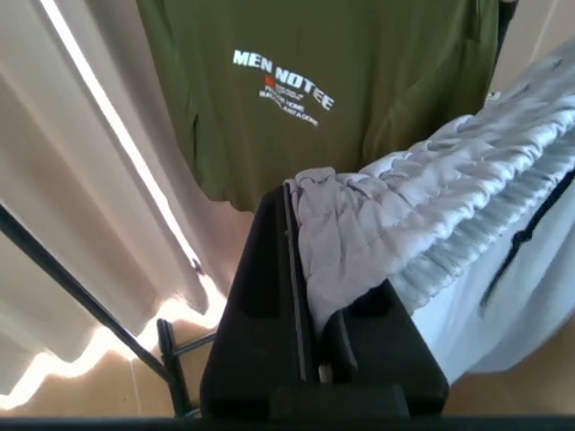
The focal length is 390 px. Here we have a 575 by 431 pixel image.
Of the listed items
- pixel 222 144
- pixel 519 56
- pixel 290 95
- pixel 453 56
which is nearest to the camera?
pixel 453 56

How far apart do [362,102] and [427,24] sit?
109 millimetres

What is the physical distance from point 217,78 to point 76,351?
89.9cm

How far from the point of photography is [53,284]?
87.0 cm

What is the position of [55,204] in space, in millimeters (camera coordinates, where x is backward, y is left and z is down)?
(-714, 434, -21)

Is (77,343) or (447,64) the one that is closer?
(447,64)

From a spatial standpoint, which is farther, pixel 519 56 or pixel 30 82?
pixel 519 56

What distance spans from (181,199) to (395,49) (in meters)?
0.53

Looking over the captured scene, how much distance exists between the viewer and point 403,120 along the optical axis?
15.27 inches

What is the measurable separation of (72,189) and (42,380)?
0.68 metres

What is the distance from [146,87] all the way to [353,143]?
34.5 centimetres

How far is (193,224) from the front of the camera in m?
0.84

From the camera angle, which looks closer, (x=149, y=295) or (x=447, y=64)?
(x=447, y=64)

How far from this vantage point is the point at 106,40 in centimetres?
51.4

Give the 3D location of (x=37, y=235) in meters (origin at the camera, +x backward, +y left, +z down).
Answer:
(-0.717, 0.471, 0.037)

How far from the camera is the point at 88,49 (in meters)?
0.52

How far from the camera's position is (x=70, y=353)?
103.3 centimetres

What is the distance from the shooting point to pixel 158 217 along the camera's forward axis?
0.79 meters

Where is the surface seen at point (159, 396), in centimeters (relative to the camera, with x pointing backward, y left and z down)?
(-101.6, 33.6, 47.8)

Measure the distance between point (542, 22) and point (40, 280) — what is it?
1248 millimetres

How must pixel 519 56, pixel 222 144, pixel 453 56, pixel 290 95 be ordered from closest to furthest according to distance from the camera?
pixel 453 56 → pixel 290 95 → pixel 222 144 → pixel 519 56

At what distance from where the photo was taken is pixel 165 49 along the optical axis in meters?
0.55

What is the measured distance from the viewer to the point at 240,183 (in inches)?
28.38
